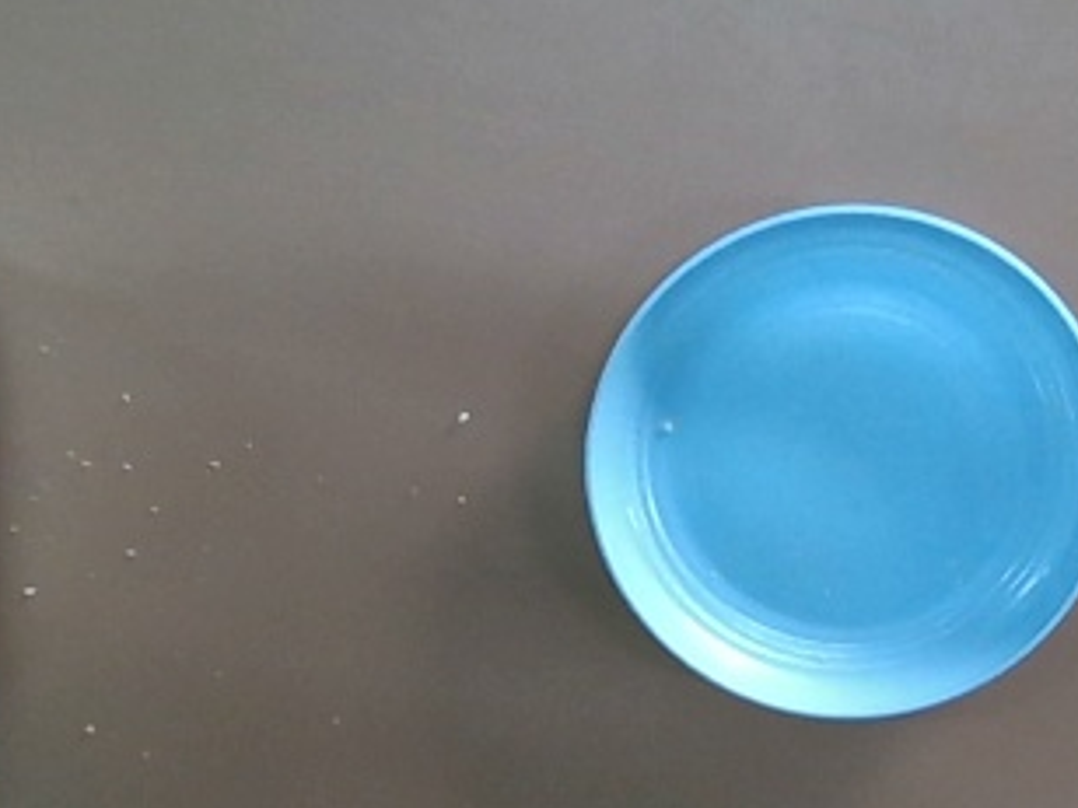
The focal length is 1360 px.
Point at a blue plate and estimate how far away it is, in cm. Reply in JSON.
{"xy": [848, 417], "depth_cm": 52.3}
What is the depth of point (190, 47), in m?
0.504
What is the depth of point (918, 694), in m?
0.531
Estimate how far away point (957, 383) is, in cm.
51.5
